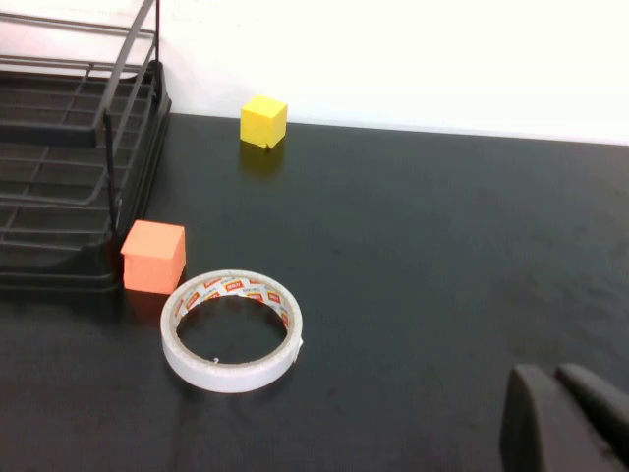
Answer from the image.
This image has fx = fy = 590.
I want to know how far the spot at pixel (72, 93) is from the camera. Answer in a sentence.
The spot at pixel (72, 93) is at a depth of 23.6 in.

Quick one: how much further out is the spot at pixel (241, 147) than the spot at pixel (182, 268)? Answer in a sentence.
Along the depth axis, the spot at pixel (241, 147) lies beyond the spot at pixel (182, 268) by 5.8 in.

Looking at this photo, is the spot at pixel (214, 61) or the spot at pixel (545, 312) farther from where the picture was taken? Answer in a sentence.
Out of the spot at pixel (214, 61) and the spot at pixel (545, 312), the one further from the camera is the spot at pixel (214, 61).

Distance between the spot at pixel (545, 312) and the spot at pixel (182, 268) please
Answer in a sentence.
As the crow flies, the spot at pixel (545, 312) to the spot at pixel (182, 268) is 11.5 in.

